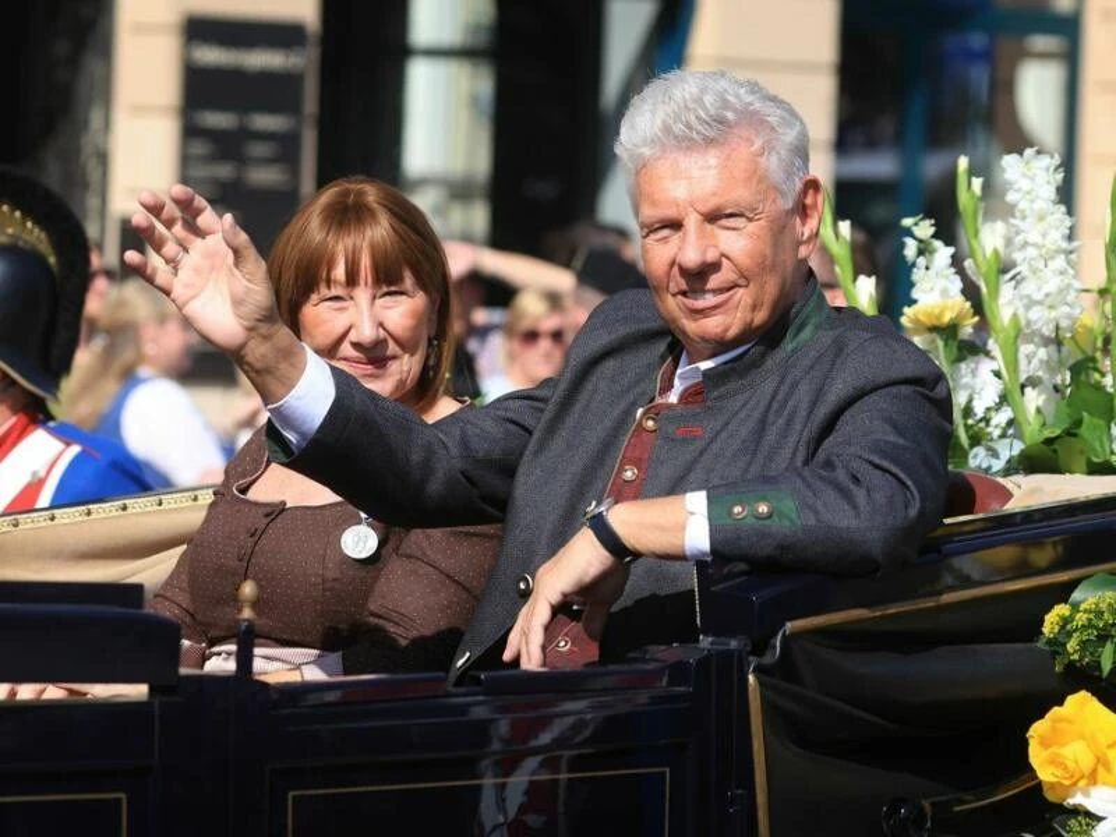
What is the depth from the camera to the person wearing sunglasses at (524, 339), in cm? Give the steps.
Edges: (532, 289), (491, 401)
Actual span across the line of sight ≈ 39.6 cm
Span in the image = √((532 − 491)² + (401 − 289)²) = 119 px
Focal length ≈ 4260 px
Distance = focal length × actual span / span in the image = 4260 × 39.6 / 119 = 1417.6 cm
